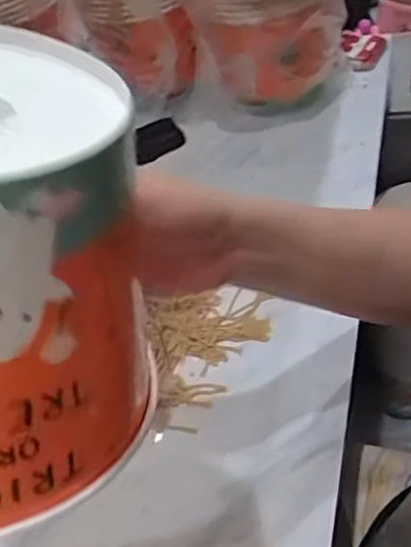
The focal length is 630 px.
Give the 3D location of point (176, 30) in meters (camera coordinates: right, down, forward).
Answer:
(-0.033, -0.289, 0.777)

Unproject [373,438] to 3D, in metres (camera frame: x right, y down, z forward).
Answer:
(0.315, 0.310, 1.142)

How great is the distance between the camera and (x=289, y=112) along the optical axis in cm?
81.6

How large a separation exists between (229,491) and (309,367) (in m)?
0.131

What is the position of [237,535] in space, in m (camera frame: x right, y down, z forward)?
(0.023, 0.196, 0.457)

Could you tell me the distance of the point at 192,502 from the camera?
48.3 cm

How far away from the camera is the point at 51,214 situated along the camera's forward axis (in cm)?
18.3

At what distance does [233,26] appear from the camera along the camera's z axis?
726 millimetres

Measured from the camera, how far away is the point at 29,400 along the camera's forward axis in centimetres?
20.8

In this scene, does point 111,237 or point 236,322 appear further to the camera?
point 236,322

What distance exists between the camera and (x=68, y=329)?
20.5 cm

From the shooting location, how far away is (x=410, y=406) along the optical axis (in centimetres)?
111.2

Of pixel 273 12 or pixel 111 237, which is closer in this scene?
pixel 111 237

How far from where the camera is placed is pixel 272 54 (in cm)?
73.7

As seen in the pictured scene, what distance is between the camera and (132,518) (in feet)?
1.560

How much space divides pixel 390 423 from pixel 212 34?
754mm

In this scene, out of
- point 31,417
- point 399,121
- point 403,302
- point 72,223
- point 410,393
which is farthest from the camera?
point 410,393

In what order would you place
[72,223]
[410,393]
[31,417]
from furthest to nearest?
[410,393]
[31,417]
[72,223]

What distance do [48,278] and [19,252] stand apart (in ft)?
0.044

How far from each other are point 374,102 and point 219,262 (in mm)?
519

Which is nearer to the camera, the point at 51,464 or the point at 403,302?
the point at 51,464

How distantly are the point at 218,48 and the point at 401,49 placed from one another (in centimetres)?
42.3

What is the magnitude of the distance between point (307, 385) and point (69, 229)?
0.380 m
